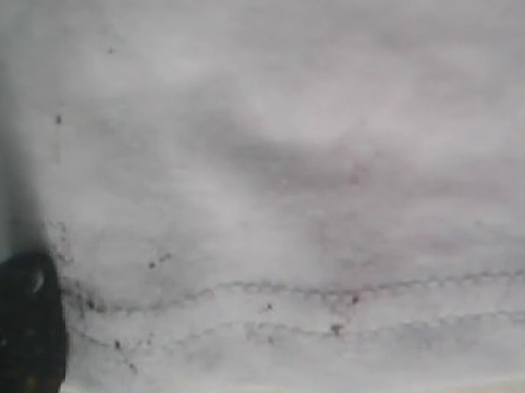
How far should you strafe to line up with the hem at x=365, y=314?
1 millimetre to the left
Depth of the hem at x=365, y=314 from the viewer?
approximately 123 millimetres
by how far is the hem at x=365, y=314 above or below the gripper axis in the wrist cam image
2 millimetres down
